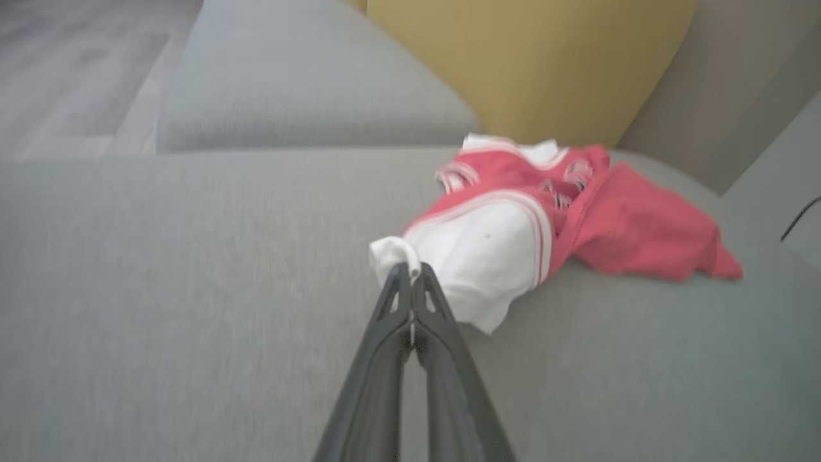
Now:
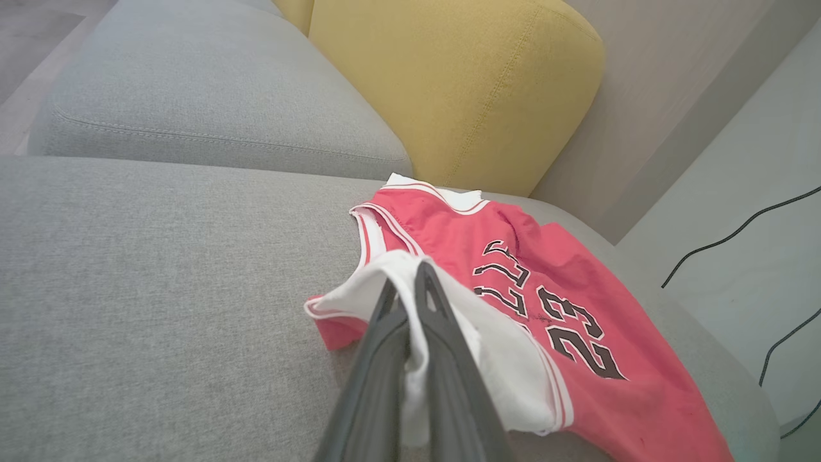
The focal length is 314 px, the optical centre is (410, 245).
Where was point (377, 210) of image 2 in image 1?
[461, 172]
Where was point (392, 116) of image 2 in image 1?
[458, 82]
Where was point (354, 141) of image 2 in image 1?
[424, 111]
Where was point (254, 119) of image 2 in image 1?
[333, 103]
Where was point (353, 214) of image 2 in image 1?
[439, 178]
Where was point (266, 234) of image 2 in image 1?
[363, 201]
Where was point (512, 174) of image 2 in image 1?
[594, 125]
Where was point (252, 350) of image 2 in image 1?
[368, 294]
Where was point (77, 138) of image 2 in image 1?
[195, 138]
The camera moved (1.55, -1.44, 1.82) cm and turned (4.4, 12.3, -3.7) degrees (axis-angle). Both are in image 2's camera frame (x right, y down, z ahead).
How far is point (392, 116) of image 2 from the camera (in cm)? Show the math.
In image 1: (458, 82)
Lens distortion: small
Without the rotation = (458, 82) rotated by (-4.4, -12.3, 3.7) degrees = (399, 114)
Disparity in x = 399 - 392 = 7 px, too small to triangulate
Depth ~ 75.7 cm
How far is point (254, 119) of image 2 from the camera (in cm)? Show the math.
In image 1: (333, 103)
Lens distortion: small
Without the rotation = (333, 103) rotated by (-4.4, -12.3, 3.7) degrees = (270, 115)
Disparity in x = 270 - 254 = 16 px
Pixels from centre = 270 - 410 = -140 px
Depth = (focal length * move right - pixels from centre * move ahead) / disparity = (314 * 1.55 - (-140) * 1.82) / 16 = (486.7 - (-254.8)) / 16 = 741.5 / 16 = 46.3 cm
